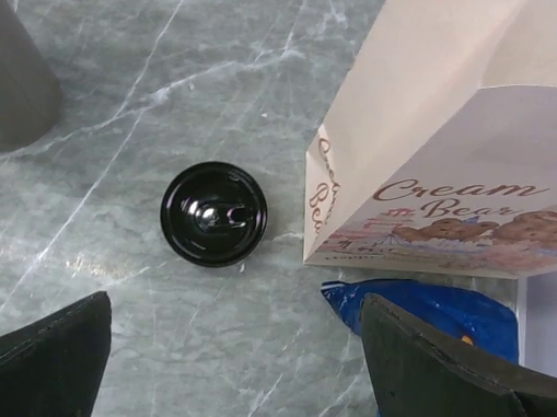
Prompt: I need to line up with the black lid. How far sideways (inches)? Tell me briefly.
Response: Laterally, the black lid lies away from the gripper tips by 1.1 in left.

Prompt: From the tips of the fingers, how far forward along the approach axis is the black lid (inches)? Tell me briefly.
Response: The axial distance from the jaws to the black lid is 7.4 in.

